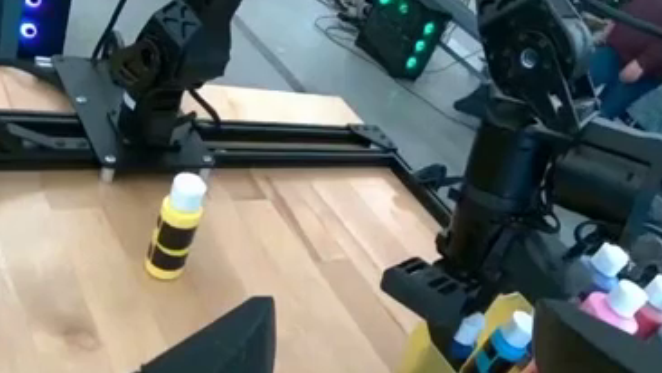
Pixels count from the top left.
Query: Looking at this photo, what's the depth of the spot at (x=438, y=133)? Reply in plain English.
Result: The spot at (x=438, y=133) lies at roughly 337.5cm from the camera.
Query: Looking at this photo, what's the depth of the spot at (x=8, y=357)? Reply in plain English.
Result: The spot at (x=8, y=357) lies at roughly 41.2cm from the camera.
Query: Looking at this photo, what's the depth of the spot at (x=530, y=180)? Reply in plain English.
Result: The spot at (x=530, y=180) lies at roughly 41.8cm from the camera.
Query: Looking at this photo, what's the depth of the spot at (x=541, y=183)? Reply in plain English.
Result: The spot at (x=541, y=183) lies at roughly 42.6cm from the camera.
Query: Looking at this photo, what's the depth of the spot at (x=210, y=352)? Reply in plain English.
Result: The spot at (x=210, y=352) lies at roughly 7.9cm from the camera.
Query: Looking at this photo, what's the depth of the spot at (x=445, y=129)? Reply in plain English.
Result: The spot at (x=445, y=129) lies at roughly 347.5cm from the camera.
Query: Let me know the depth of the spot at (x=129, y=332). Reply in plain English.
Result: The distance between the lens and the spot at (x=129, y=332) is 46.7cm.
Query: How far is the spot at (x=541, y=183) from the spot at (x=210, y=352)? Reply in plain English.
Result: The straight-line distance between the spot at (x=541, y=183) and the spot at (x=210, y=352) is 38.8cm.
